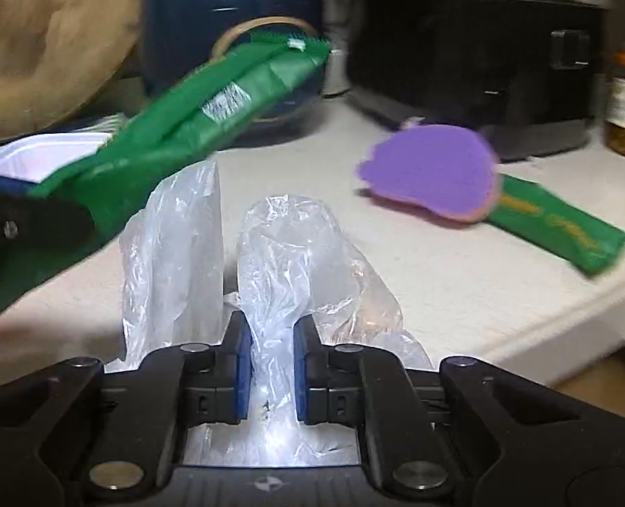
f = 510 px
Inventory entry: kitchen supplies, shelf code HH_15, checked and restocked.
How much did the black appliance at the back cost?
I can't tell its price from the photo.
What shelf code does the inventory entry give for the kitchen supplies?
The shelf code is HH_15.
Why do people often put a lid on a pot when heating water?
A lid keeps heat in, so the water boils sooner.
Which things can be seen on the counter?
Clear plastic bag, green packets, purple item, black appliance, dark blue container
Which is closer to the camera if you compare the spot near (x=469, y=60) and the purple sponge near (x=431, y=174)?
The purple sponge.
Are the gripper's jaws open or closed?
Partly open
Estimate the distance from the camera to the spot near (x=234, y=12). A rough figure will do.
~46cm.
